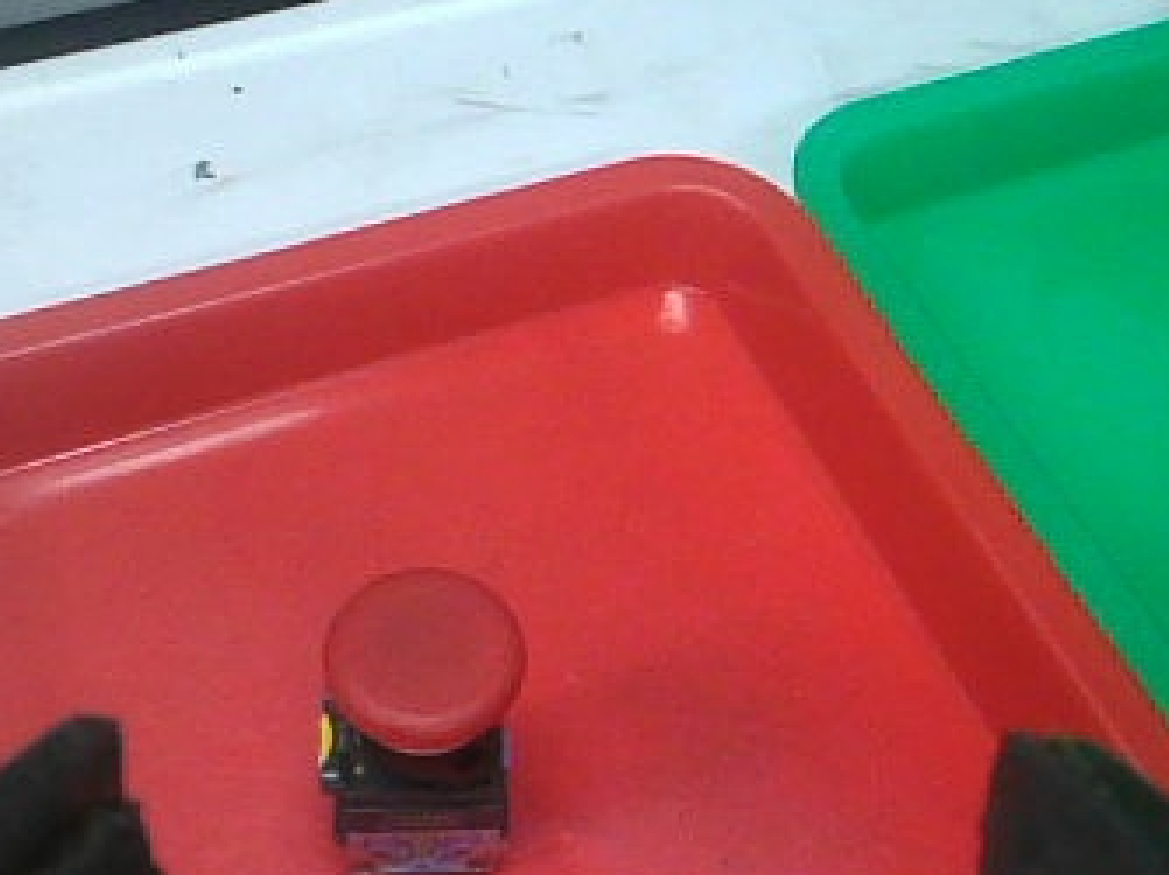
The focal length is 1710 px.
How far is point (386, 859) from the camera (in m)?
0.366
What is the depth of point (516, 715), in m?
0.401
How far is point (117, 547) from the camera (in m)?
0.419
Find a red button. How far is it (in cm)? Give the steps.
Position in the image: (421, 652)
Edge pixels: (359, 592), (493, 726)
Size in pixels = sqrt((493 - 359)**2 + (726 - 592)**2) = 190 px
True size ~ 3.7 cm
Depth = focal length * true size / size in pixels = 1710 * 3.7 / 190 = 33.3 cm
